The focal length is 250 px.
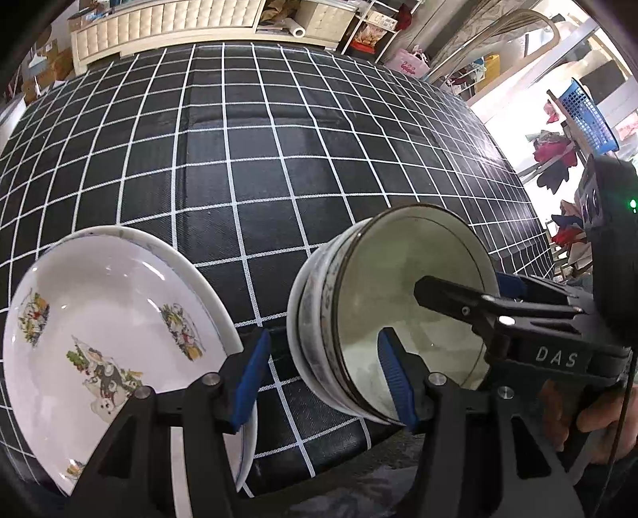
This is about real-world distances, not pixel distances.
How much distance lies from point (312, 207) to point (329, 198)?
0.85 inches

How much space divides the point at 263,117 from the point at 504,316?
0.272m

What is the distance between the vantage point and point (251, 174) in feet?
0.647

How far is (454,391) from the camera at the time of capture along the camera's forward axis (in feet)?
0.213

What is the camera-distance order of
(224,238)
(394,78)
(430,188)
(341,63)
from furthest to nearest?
(394,78)
(341,63)
(430,188)
(224,238)

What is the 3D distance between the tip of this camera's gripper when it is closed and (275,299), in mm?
55

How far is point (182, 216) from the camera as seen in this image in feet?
0.536

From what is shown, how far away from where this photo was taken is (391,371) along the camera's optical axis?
88 millimetres

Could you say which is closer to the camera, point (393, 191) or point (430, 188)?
point (393, 191)

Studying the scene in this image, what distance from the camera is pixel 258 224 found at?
186mm

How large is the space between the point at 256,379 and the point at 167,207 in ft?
0.501

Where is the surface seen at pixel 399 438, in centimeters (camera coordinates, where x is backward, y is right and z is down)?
(-17.0, 6.7, 15.1)

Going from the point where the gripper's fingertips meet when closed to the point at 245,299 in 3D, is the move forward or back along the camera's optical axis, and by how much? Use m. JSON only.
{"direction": "forward", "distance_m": 0.033}

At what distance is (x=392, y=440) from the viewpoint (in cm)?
16.8

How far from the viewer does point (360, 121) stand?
282mm

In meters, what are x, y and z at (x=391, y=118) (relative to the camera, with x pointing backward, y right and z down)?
(-0.317, 0.106, -0.231)

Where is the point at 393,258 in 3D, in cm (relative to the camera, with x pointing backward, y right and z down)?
(-13.0, 3.8, -0.5)

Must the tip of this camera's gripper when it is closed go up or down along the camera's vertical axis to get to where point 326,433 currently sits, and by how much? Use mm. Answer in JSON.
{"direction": "down", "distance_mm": 88}

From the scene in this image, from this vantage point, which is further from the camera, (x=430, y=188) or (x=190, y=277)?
(x=430, y=188)

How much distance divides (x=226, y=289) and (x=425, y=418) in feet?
0.476

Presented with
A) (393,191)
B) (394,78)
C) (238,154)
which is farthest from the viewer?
(394,78)

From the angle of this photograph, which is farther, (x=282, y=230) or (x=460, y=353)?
(x=282, y=230)

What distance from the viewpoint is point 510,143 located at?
4.198 ft

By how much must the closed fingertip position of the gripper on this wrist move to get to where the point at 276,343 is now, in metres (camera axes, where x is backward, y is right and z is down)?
(-0.032, -0.032, 0.018)

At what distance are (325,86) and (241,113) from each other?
0.504ft

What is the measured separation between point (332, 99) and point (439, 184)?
19.0 centimetres

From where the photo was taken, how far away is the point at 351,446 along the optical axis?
152 mm
